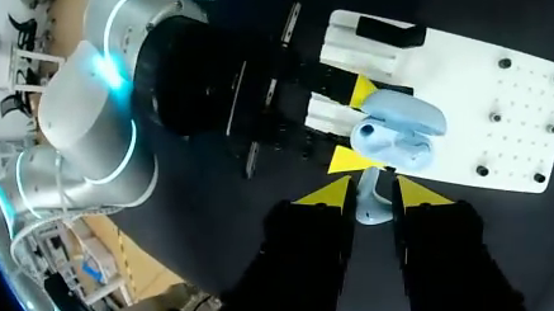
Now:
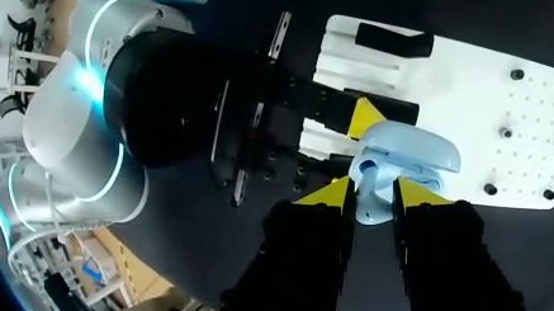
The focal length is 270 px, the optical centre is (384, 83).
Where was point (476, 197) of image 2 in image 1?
[469, 178]
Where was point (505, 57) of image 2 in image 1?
[493, 48]
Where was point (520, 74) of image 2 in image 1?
[507, 63]
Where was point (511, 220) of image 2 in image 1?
[504, 203]
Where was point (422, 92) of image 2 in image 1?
[417, 78]
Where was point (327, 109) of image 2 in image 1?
[332, 84]
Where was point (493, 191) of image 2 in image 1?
[485, 172]
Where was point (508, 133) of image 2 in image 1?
[498, 118]
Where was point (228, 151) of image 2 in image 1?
[242, 126]
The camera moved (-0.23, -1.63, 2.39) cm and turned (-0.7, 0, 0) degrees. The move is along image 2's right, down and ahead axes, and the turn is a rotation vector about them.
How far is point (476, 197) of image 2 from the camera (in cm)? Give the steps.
Same point in image 1: (469, 178)
Lens distortion: too large to triangulate
Estimated depth ≈ 25.0 cm
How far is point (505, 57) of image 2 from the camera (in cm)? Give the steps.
Same point in image 1: (493, 48)
Lens distortion: too large to triangulate
Estimated depth ≈ 25.7 cm
